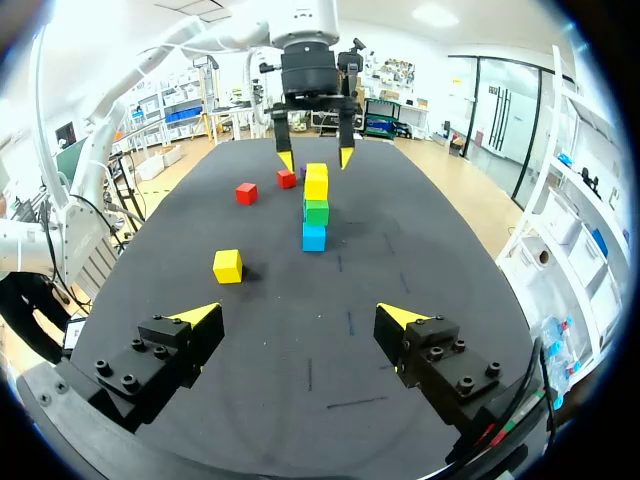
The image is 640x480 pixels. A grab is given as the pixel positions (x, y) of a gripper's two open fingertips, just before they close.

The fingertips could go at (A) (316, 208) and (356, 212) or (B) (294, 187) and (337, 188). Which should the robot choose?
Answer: B

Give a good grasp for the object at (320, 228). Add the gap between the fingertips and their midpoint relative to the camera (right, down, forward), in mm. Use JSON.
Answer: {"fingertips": [[297, 196], [334, 197]], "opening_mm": 51, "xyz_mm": [13, -51, 295]}

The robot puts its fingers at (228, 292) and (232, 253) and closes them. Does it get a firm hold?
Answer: Yes

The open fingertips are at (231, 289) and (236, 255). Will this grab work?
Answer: Yes

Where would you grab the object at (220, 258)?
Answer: [[212, 272], [250, 270]]

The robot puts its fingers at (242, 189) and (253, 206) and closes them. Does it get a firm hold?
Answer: Yes

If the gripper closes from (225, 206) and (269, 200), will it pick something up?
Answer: No

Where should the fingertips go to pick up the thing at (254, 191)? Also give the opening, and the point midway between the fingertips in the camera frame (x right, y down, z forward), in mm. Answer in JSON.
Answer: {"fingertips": [[226, 199], [268, 194]], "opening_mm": 84, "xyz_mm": [-115, -71, 397]}

